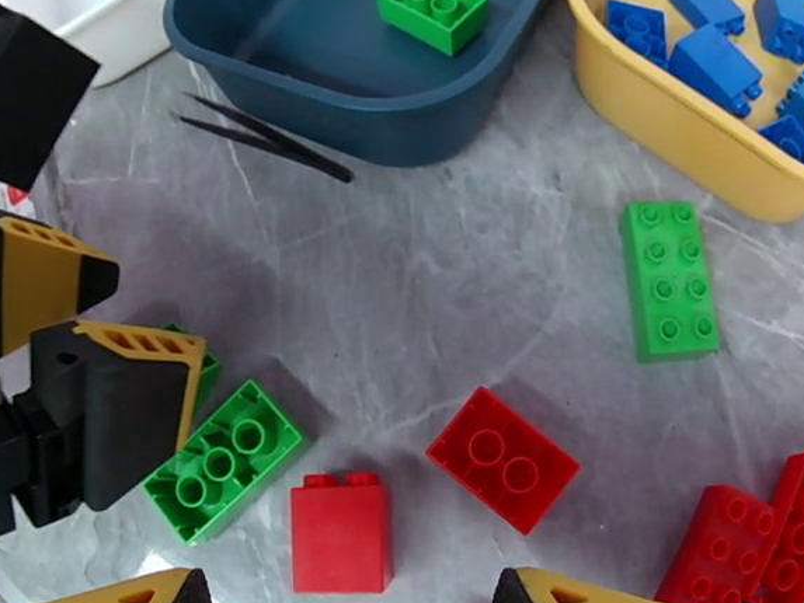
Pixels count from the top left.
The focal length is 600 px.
[request] If the upright red brick seen at (340, 529) rolls and bumps the flat red brick seen at (503, 457), does the flat red brick seen at (503, 457) get pushed left or right as the camera sees it?
[reply] right
[request] Suppose the upright red brick seen at (340, 529) is dragged straight away from the long green brick seen at (667, 276). Which way does it move in the camera's view, right or left?
[reply] left
[request] If only the gripper can be moved, which way, left or right, should it go in the camera image to line up with the flat red brick seen at (503, 457)?
[reply] right
[request] A caption banner slides in from one edge of the photo. From which edge, bottom or top, must it come to cover the upright red brick seen at (340, 529) before the long green brick seen at (667, 276)?
[reply] bottom
